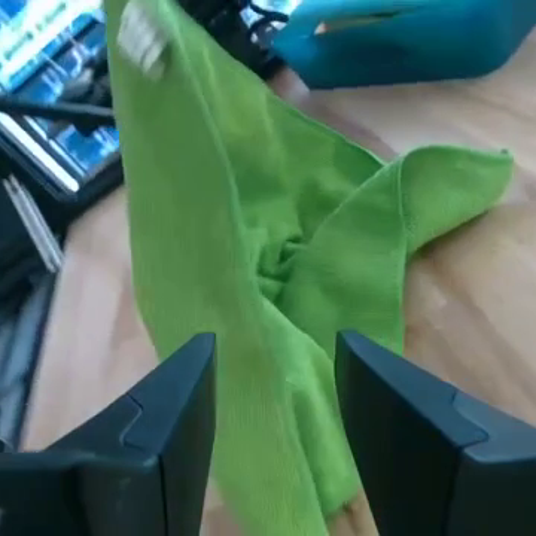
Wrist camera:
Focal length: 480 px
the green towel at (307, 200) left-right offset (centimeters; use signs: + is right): +4.5
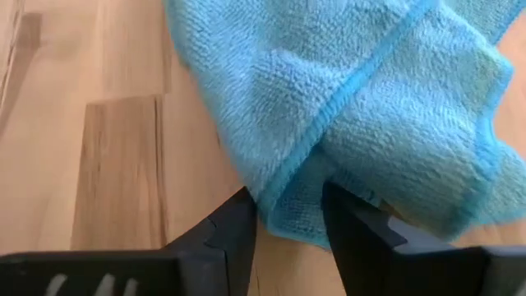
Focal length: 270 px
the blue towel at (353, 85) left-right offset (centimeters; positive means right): +2.2
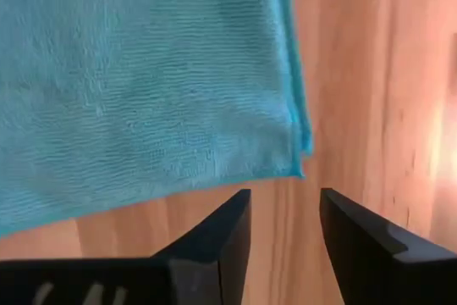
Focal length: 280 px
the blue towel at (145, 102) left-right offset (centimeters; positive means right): -6.8
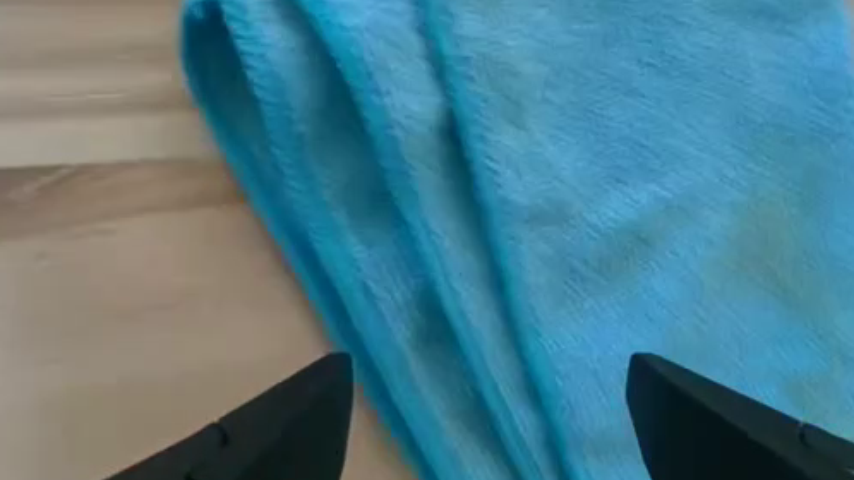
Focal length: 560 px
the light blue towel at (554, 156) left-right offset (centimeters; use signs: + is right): +1.5
